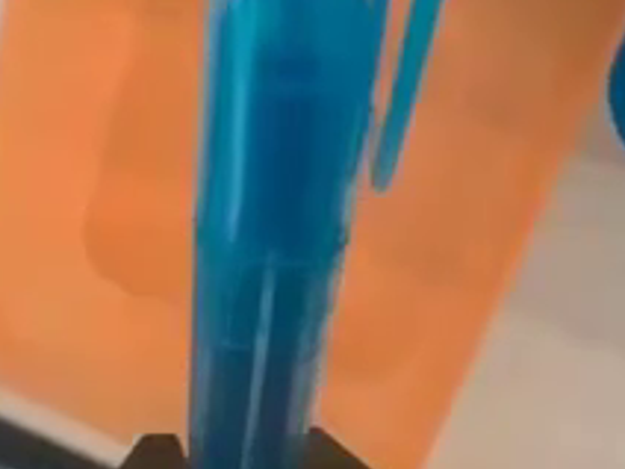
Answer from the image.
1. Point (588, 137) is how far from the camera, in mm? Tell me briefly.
263 mm, roughly.
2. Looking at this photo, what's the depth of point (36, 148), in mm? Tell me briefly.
It's roughly 295 mm from the lens.
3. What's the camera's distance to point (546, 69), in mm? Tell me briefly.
Roughly 261 mm from the viewpoint.
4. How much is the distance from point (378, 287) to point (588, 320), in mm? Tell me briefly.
They're about 56 mm apart.
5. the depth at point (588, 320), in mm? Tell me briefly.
About 277 mm.
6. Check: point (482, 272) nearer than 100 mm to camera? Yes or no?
no
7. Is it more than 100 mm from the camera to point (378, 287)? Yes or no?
yes
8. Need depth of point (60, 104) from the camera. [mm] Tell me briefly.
Point (60, 104) sits about 289 mm away.
